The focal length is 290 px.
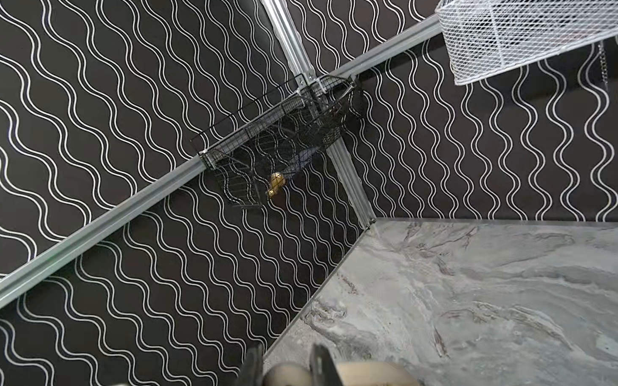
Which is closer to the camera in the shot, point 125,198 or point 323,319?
point 125,198

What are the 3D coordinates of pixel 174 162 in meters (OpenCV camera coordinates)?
(-0.265, -0.056, 0.538)

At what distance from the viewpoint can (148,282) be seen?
1.633 ft

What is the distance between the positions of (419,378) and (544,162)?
42.7 centimetres

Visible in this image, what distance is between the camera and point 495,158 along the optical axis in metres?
0.60

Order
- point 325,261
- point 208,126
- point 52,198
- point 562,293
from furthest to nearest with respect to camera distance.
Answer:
point 325,261 > point 208,126 > point 562,293 > point 52,198

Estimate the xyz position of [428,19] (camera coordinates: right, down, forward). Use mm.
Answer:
(203, -280, 517)

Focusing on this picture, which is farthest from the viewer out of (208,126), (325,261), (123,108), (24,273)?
(325,261)

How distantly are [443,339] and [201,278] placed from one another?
446mm

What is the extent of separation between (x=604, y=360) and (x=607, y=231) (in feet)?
0.76

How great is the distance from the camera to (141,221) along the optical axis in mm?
493

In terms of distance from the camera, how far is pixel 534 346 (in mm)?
397

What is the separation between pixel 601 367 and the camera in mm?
351

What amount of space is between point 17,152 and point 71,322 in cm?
25.8

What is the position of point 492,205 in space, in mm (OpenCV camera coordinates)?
(395, 27, 654)

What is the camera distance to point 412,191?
2.527ft

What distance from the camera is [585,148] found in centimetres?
50.9

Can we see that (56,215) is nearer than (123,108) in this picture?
Yes

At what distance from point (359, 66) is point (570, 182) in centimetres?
44.0

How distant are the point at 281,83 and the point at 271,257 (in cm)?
41.4

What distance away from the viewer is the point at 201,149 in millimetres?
575

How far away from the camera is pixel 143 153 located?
501 millimetres

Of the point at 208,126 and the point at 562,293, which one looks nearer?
the point at 562,293
